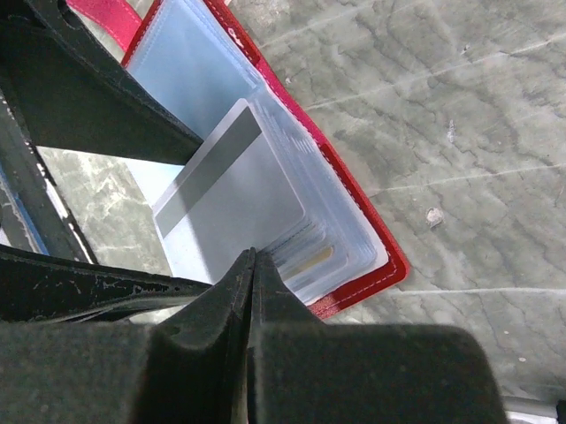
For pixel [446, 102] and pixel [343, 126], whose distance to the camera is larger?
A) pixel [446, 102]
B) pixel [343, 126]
B)
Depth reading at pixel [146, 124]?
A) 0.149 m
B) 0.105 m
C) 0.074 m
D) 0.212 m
A)
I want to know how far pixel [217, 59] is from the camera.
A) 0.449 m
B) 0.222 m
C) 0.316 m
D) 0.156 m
D)
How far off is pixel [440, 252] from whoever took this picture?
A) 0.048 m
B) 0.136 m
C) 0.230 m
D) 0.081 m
B)
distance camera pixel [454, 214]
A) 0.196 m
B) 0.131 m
B)
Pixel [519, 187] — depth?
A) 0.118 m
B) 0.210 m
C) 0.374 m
A)
